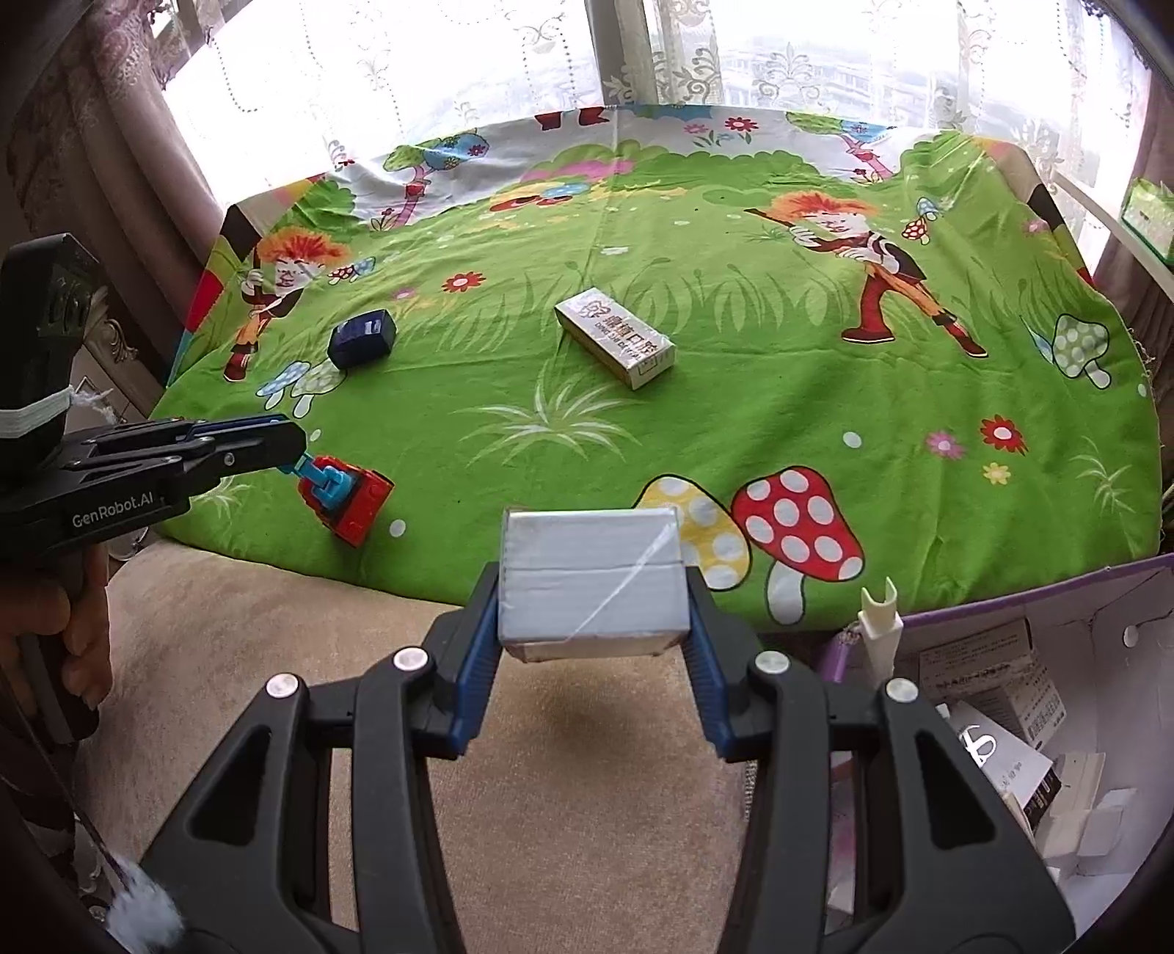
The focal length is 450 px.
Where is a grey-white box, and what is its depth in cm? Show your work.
Pixel: (591, 579)
Edge pixels: (498, 587), (686, 583)
Apparent size = √((686 − 498)² + (587 − 583)²) = 188 px
Physical size ≈ 4.4 cm
Depth = focal length × physical size / apparent size = 450 × 4.4 / 188 = 10.5 cm
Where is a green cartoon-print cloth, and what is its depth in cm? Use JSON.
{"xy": [734, 410], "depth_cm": 21.7}
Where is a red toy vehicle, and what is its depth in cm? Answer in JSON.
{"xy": [344, 497], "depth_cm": 18.3}
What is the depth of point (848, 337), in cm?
23.5
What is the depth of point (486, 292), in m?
0.326
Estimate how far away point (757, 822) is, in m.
0.045
